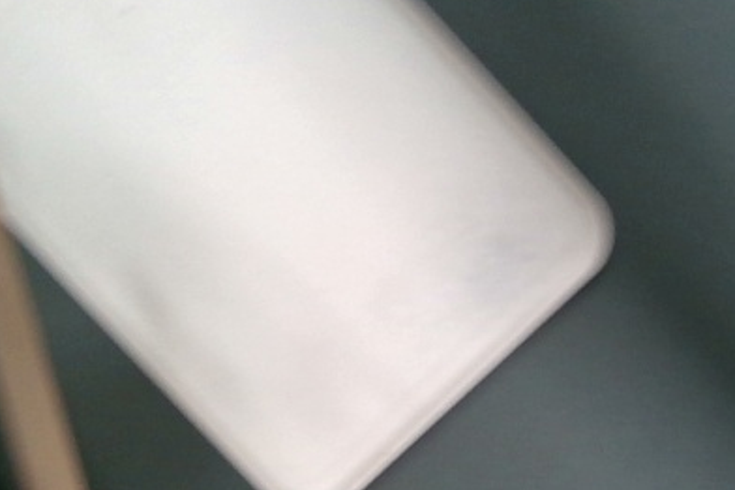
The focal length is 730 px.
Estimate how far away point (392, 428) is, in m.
0.46
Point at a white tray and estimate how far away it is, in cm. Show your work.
Location: (257, 158)
Edge pixels: (86, 306), (416, 0)
Apparent size = sqrt((416 - 86)^2 + (306 - 0)^2) = 450 px
Physical size: about 28.2 cm
Distance = focal length * physical size / apparent size = 730 * 28.2 / 450 = 45.7 cm
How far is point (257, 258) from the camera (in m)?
0.45
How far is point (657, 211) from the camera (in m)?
0.47
